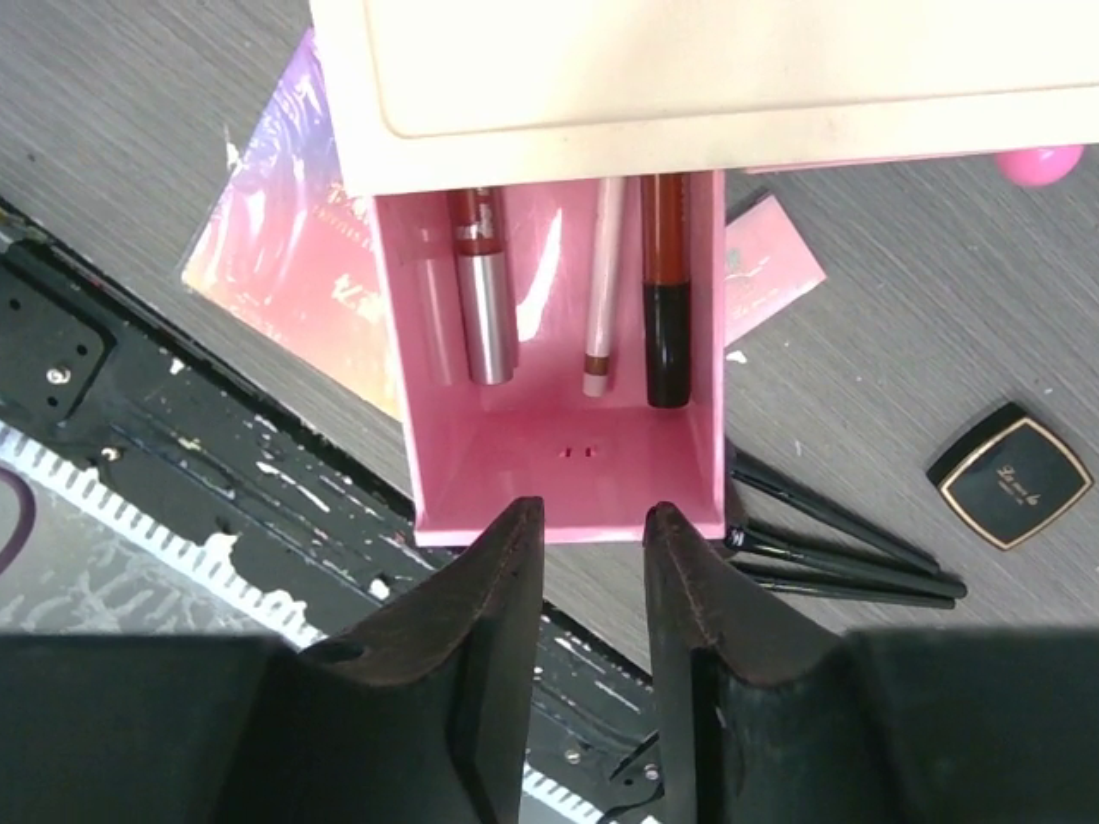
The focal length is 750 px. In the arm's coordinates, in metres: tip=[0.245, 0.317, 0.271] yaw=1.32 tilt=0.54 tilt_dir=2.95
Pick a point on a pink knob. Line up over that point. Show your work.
Pink knob: at (1034, 167)
Going straight down, the gripper lands at: (603, 386)
Error right in the picture ~ 0.103 m
Error up in the picture ~ 0.066 m
Picture right, in the arm's axes = (cos(yaw), sin(yaw)) = (cos(1.32), sin(1.32)) = (0.248, 0.969)
Picture up, in the arm's axes = (-sin(yaw), cos(yaw)) = (-0.969, 0.248)
Move = error right * picture right + error up * picture up = 0.103 * (0.248, 0.969) + 0.066 * (-0.969, 0.248) = (-0.038, 0.116) m
Goal = tip + move = (0.245, 0.317) + (-0.038, 0.116) = (0.207, 0.433) m
Length of the move = sqrt((-0.038)**2 + 0.116**2) = 0.122 m
Lined up already (within 0.02 m)? 0.122 >= 0.02, so no
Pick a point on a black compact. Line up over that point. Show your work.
Black compact: at (1010, 476)
Going straight down, the gripper lands at: (603, 386)
Error right in the picture ~ 0.217 m
Error up in the picture ~ -0.094 m
Picture right, in the arm's axes = (cos(yaw), sin(yaw)) = (cos(1.32), sin(1.32)) = (0.248, 0.969)
Picture up, in the arm's axes = (-sin(yaw), cos(yaw)) = (-0.969, 0.248)
Move = error right * picture right + error up * picture up = 0.217 * (0.248, 0.969) + (-0.094) * (-0.969, 0.248) = (0.145, 0.187) m
Goal = tip + move = (0.245, 0.317) + (0.145, 0.187) = (0.390, 0.504) m
Length of the move = sqrt(0.145**2 + 0.187**2) = 0.237 m
Lined up already (within 0.02 m)? 0.237 >= 0.02, so no
